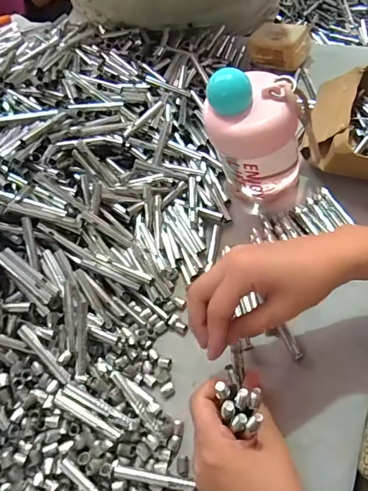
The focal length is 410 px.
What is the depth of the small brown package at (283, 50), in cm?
60.0
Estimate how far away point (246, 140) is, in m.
0.381
